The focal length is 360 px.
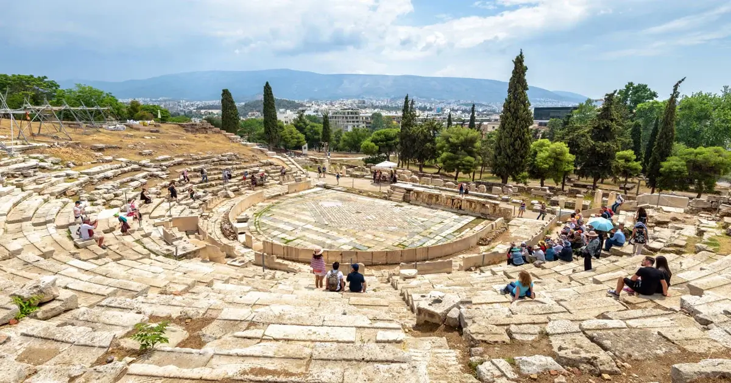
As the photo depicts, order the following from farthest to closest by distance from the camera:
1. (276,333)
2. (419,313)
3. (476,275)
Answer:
(476,275), (419,313), (276,333)

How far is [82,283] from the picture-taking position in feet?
26.6

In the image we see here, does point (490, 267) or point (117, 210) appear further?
point (117, 210)

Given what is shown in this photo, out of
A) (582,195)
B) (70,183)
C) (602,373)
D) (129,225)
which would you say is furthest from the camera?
(582,195)

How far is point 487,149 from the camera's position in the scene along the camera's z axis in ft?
127

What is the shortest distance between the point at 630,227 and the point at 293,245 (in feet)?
51.3

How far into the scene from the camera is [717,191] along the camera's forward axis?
3180 centimetres

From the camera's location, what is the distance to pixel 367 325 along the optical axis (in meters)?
6.31

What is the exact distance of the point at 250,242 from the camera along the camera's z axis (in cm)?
1648

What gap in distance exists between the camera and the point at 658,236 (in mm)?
14594

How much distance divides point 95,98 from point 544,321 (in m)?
69.3

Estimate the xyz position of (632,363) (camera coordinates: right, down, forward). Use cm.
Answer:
(367, 237, 495)

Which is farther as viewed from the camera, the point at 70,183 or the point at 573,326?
the point at 70,183

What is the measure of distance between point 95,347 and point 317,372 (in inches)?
130

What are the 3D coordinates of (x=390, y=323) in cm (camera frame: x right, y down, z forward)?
(46, 246, 670)

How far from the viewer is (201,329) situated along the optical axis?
623 cm

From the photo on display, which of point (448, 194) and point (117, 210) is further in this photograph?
point (448, 194)

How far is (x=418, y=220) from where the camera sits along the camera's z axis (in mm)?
21609

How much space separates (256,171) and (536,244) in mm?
22606

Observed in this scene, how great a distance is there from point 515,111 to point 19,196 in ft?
106

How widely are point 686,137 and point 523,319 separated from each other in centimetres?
5467

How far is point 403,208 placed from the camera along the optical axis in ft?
79.3

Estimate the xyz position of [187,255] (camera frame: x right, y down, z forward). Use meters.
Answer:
(-6.56, 2.37, 13.23)
